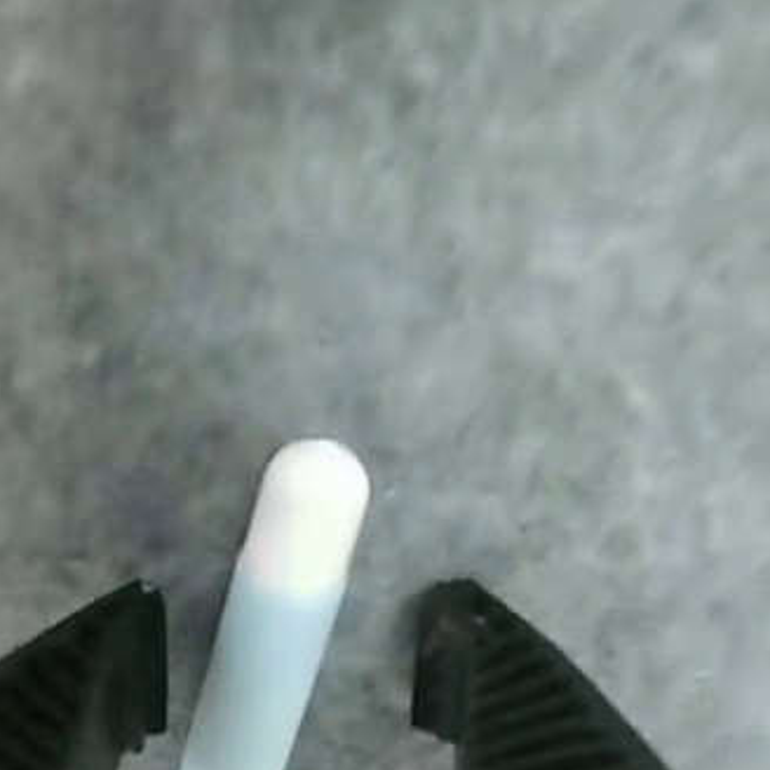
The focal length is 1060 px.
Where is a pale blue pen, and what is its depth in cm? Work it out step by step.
Pixel: (268, 637)
Opposite edges: (198, 706), (296, 731)
Span in the image = sqrt((296 - 198)^2 + (731 - 706)^2) = 101 px
Physical span: about 1.4 cm
Depth = focal length * physical span / span in the image = 1060 * 1.4 / 101 = 14.7 cm
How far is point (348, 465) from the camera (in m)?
0.133
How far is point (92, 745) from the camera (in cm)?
10.5
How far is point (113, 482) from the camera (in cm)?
14.2
